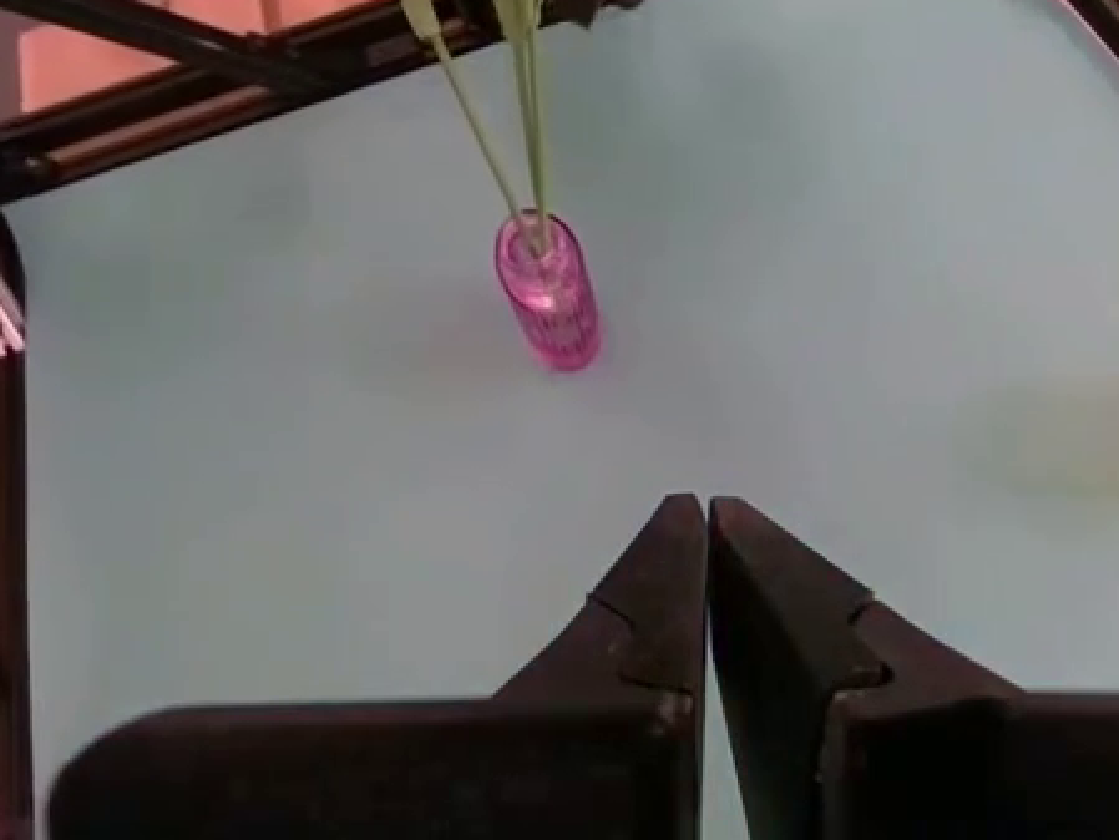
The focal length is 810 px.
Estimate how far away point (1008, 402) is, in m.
0.437
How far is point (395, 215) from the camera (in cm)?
52.3
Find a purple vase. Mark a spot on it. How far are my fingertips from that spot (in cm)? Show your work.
Where the fingertips would meet: at (723, 528), depth ≈ 10.9 cm
Purple vase: at (547, 287), depth ≈ 41.1 cm
Forward = object depth - fingertip depth = 41.1 - 10.9 = 30.2 cm
Right of the fingertips ≈ -6.0 cm
Down from the fingertips ≈ -7.1 cm
Distance = sqrt(forward^2 + right^2 + down^2) = sqrt(30.2^2 + (-6.0)^2 + (-7.1)^2) = 31.6 cm
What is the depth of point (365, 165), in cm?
54.3
